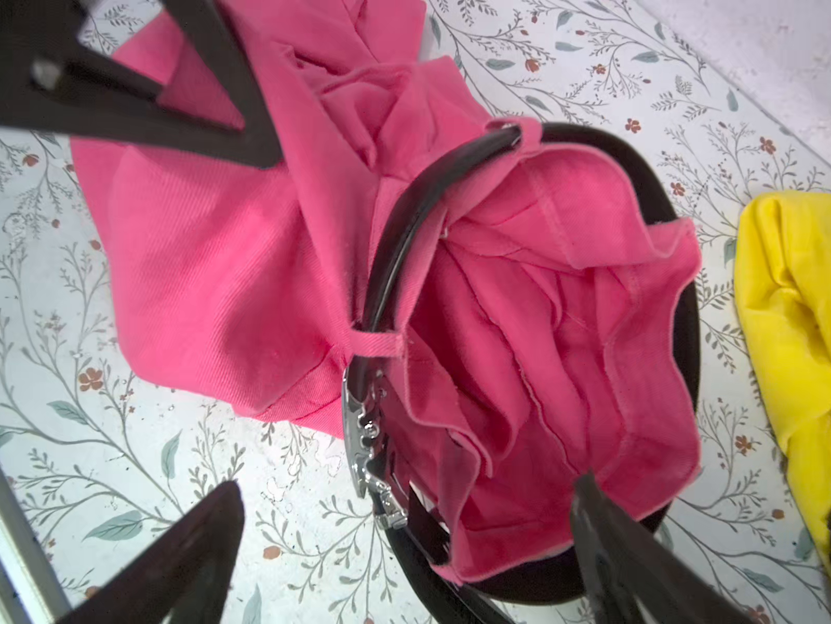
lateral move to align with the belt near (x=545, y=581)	Right by 8 centimeters.
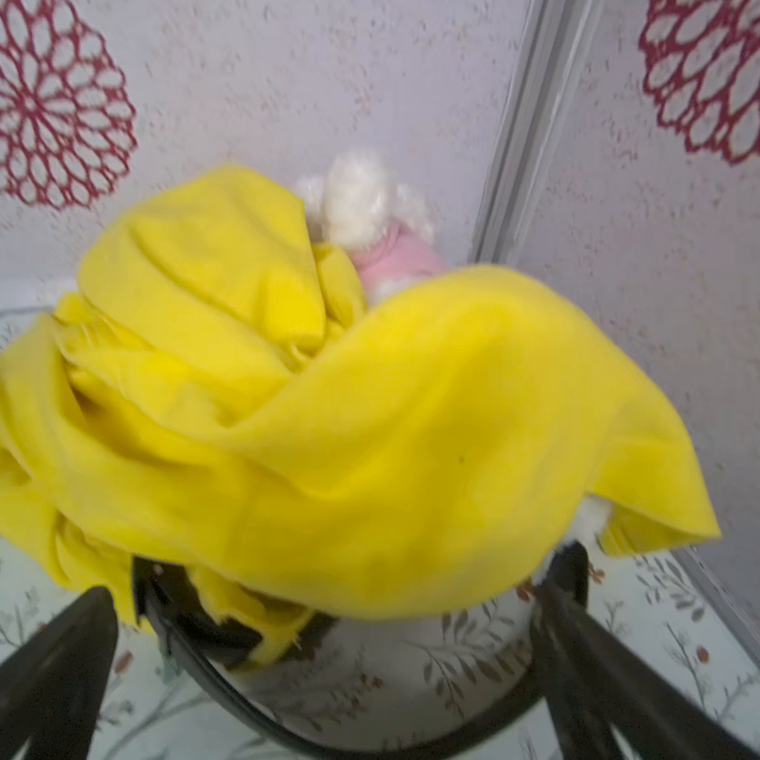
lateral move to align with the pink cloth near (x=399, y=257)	Right by 5 centimeters.
